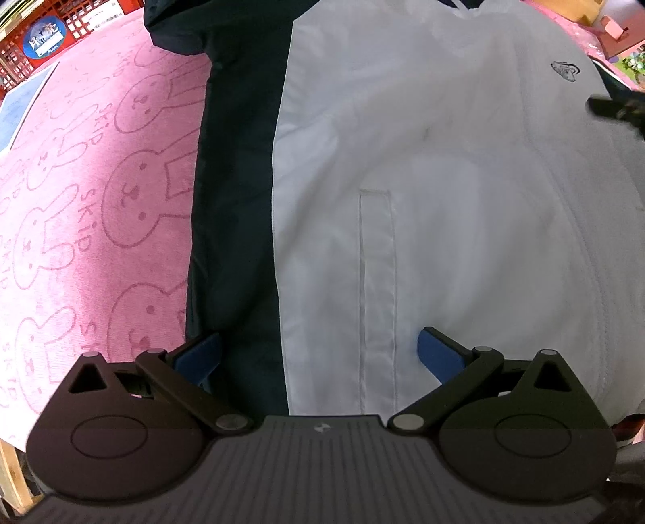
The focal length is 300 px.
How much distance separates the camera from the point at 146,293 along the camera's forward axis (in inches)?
4.95

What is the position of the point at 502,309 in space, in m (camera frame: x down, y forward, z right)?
(0.026, 0.133, 0.089)

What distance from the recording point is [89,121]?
161 mm

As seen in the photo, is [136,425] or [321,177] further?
[321,177]

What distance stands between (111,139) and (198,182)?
0.089 metres

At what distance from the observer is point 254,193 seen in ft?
0.492

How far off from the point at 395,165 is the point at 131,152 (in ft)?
0.517

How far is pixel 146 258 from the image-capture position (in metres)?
0.130

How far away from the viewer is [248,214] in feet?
0.480

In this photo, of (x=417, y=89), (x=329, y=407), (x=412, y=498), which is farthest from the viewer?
(x=417, y=89)

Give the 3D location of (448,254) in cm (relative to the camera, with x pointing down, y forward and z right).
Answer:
(-0.2, 13.8, 5.9)

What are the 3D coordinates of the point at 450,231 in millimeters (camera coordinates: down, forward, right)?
(-14, 140, 61)

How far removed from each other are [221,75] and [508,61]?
0.212 metres

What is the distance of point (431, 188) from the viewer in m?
0.146

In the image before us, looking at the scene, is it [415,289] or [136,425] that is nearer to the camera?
[136,425]

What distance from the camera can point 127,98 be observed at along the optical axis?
0.165 metres

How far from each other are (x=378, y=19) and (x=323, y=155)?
143mm

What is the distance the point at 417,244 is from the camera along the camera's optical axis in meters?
0.140

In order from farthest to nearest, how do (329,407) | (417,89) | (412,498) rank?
(417,89), (329,407), (412,498)

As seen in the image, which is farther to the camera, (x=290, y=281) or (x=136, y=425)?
(x=290, y=281)

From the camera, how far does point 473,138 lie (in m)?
0.153

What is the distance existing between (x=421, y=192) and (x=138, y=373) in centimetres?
14.6

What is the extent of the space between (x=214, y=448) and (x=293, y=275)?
96 millimetres
